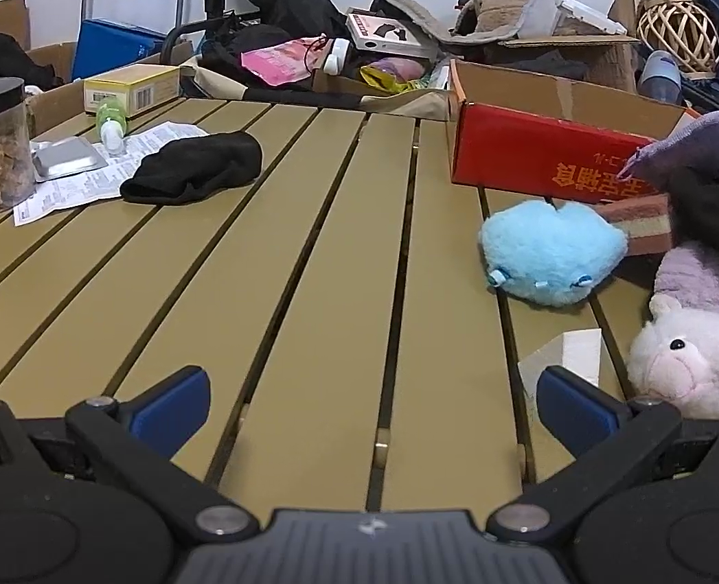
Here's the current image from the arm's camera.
Say which is nearer to the lens: the spot at pixel (150, 212) or the spot at pixel (46, 290).
The spot at pixel (46, 290)
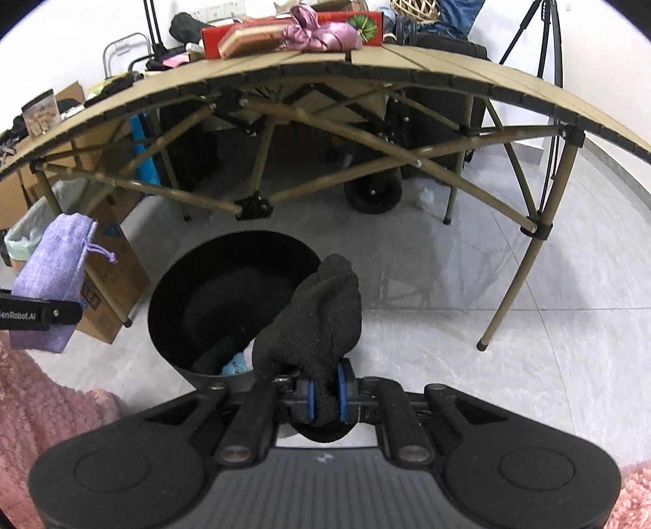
Say which is nearer to the lens: the spot at pixel (139, 320) or the spot at pixel (265, 275).
The spot at pixel (265, 275)
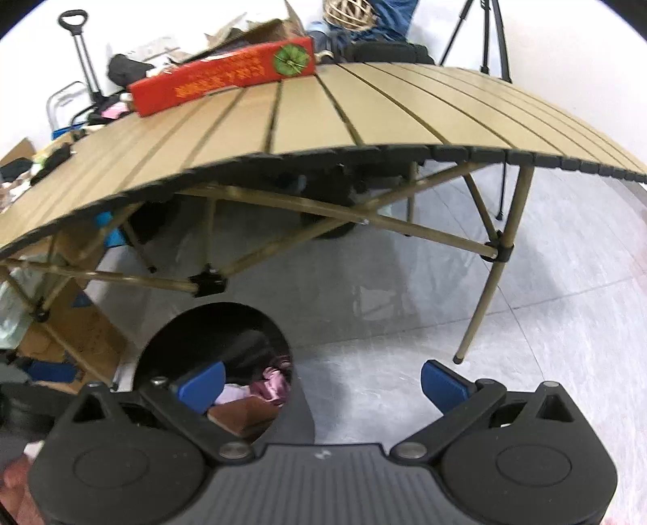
Say which is nearer to the lens: the spot at pixel (352, 336) or the spot at pixel (244, 254).
The spot at pixel (352, 336)
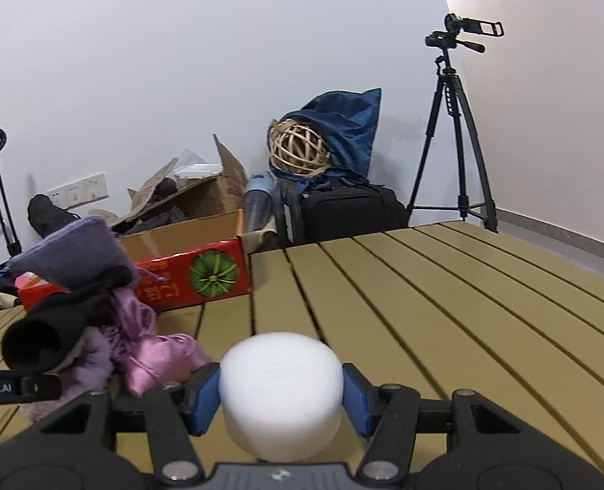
Say which is nearer to the lens: the spot at pixel (511, 82) or the spot at pixel (191, 394).
The spot at pixel (191, 394)
